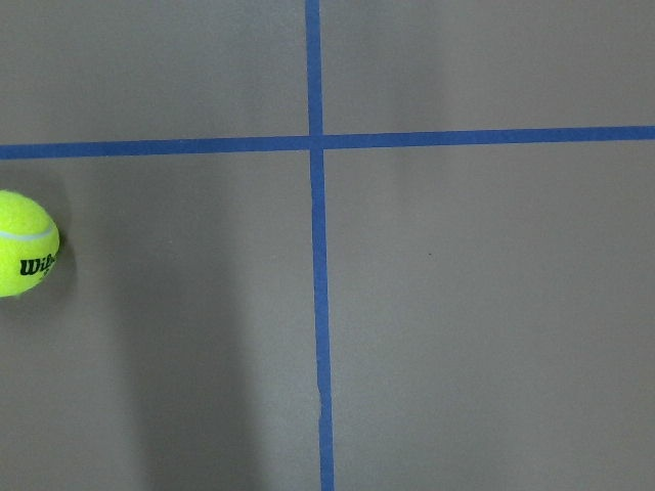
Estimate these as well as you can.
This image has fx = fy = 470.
Is the spot at pixel (517, 455) nearer than 0.73 m to the camera or not? yes
Tell me how far it is between the spot at pixel (517, 455) and the spot at pixel (471, 303). (Unit: meters) Reply in plain English. Straight-line distance, the spot at pixel (517, 455) to the spot at pixel (471, 303): 0.126 m.
More than 0.2 m between the camera and the spot at pixel (520, 76)? yes
